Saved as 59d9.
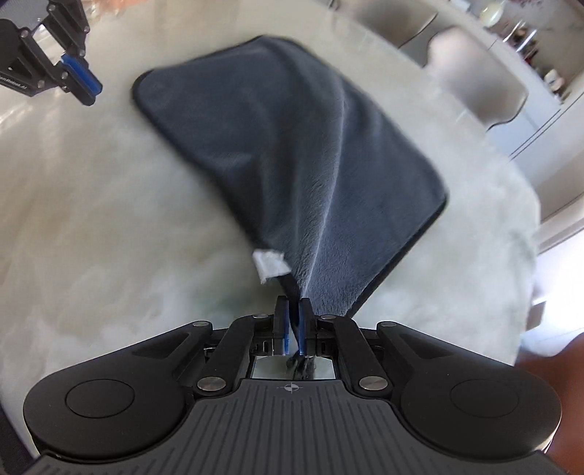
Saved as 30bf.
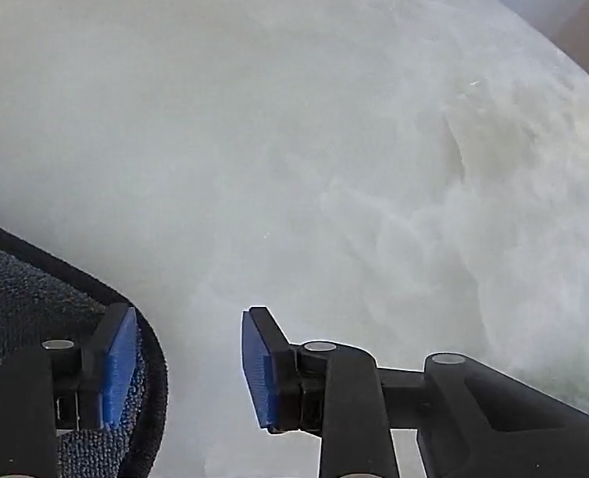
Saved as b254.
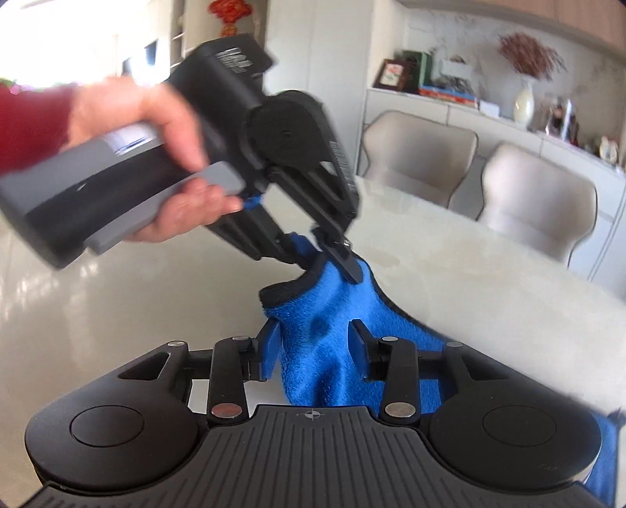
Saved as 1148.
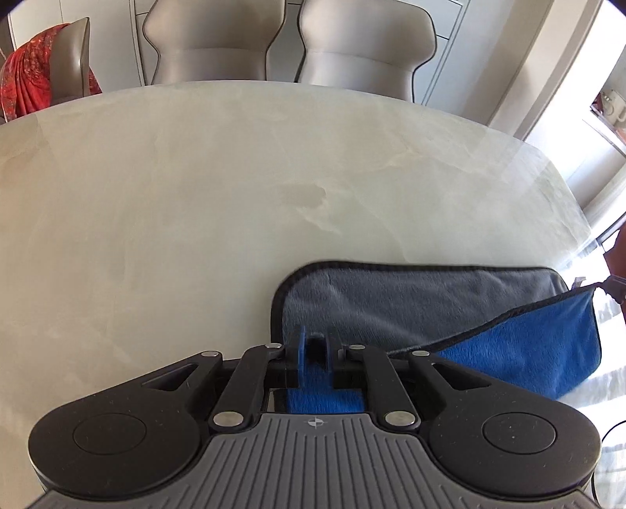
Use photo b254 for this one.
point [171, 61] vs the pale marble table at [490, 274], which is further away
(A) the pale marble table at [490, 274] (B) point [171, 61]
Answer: (B) point [171, 61]
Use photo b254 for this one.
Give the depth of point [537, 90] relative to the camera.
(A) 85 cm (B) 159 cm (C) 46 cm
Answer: (A) 85 cm
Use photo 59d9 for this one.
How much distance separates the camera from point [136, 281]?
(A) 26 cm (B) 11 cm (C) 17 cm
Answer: (C) 17 cm
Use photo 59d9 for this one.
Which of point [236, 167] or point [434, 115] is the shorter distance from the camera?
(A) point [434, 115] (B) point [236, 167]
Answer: (B) point [236, 167]
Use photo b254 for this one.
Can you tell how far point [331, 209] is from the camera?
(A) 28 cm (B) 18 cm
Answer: (B) 18 cm
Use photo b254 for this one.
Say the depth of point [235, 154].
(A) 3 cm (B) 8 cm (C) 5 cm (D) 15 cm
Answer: (D) 15 cm
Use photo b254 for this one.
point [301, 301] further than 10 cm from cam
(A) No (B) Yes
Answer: (B) Yes
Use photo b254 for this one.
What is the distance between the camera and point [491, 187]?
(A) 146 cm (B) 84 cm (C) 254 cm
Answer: (B) 84 cm
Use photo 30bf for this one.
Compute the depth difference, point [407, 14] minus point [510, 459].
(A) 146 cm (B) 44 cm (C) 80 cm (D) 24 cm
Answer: (D) 24 cm
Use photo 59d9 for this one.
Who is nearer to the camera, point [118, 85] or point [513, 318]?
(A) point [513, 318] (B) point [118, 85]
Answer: (B) point [118, 85]
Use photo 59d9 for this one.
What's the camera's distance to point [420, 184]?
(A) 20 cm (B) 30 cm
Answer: (B) 30 cm
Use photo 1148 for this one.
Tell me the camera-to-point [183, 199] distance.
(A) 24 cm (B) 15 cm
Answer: (A) 24 cm
